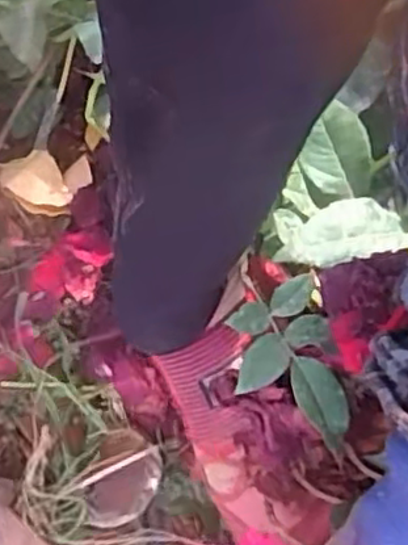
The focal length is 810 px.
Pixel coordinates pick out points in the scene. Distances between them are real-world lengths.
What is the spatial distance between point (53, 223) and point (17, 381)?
0.334 ft

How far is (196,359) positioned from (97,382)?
5.9cm

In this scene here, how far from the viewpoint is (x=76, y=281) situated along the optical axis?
1.609ft

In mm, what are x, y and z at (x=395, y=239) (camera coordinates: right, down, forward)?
(88, -16, 381)

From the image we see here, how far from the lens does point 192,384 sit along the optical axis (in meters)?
0.406

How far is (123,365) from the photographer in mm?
420

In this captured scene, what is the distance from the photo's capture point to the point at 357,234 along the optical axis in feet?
1.244

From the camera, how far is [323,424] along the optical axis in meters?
0.337

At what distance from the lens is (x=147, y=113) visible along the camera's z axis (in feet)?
0.979

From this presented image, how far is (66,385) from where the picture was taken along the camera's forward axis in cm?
41.7

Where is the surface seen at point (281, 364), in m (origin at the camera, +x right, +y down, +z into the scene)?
(0.031, 0.036, 0.338)

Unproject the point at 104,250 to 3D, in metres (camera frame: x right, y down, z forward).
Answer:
(-0.061, -0.014, 0.490)

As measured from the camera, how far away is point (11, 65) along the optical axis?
52.3 centimetres

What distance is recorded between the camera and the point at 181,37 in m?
0.258
